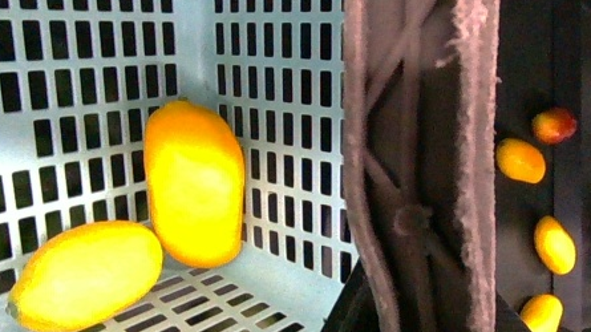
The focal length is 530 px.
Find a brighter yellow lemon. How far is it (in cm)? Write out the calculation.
Location: (83, 276)
Edges: (62, 232), (105, 319)
Span in the image = √((105 - 62)² + (319 - 232)²) = 97 px
Physical span ≈ 5.3 cm
Distance = focal length · physical span / span in the image = 530 · 5.3 / 97 = 29.0 cm
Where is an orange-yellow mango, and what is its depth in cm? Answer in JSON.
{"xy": [194, 179], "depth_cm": 30.4}
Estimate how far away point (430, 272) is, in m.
0.07
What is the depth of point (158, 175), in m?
0.30
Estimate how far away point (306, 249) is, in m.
0.32
